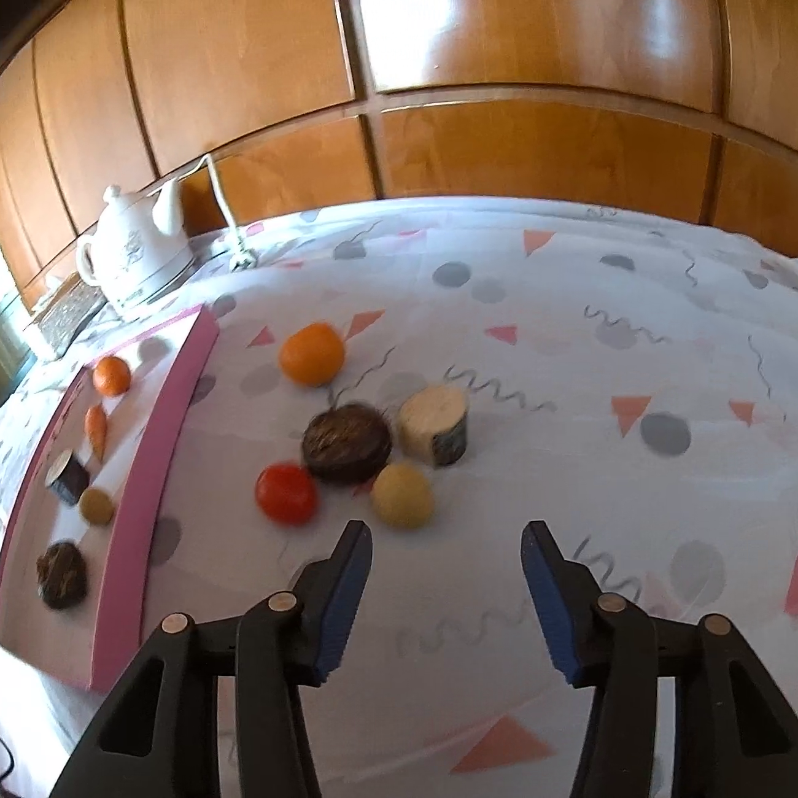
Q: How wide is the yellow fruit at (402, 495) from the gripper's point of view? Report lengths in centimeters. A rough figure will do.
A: 3cm
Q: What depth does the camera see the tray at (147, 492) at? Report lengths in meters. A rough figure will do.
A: 0.16m
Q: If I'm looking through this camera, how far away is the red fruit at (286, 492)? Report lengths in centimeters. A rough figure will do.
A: 15cm
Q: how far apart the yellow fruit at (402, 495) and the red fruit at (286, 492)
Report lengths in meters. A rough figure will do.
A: 0.05m
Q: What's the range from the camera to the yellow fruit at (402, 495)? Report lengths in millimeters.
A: 152mm
